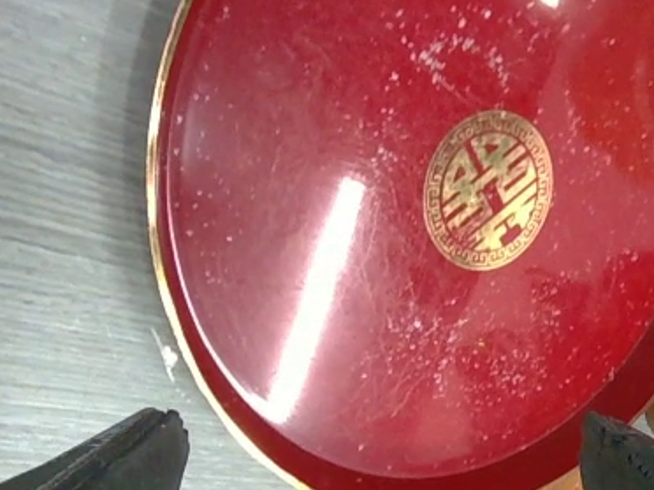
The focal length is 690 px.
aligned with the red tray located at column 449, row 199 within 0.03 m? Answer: no
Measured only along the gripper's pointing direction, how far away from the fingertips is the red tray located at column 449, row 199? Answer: 15.6 cm
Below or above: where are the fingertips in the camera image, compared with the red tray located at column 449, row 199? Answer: below
